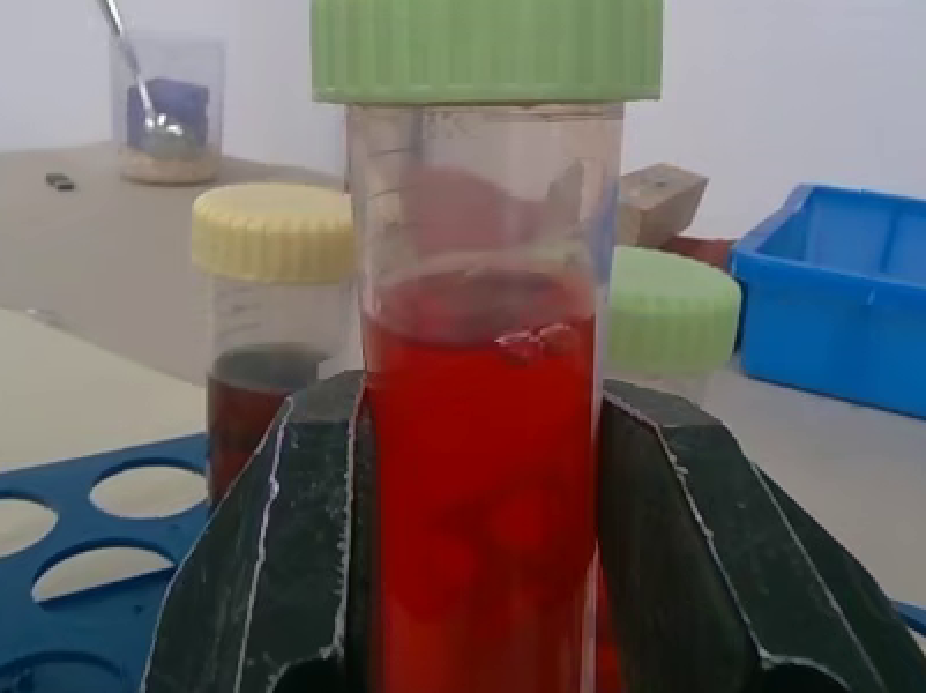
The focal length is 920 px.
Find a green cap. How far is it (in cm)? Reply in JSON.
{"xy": [456, 28], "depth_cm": 7.4}
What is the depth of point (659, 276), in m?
0.15
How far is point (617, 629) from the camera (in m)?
0.09
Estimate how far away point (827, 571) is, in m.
0.06
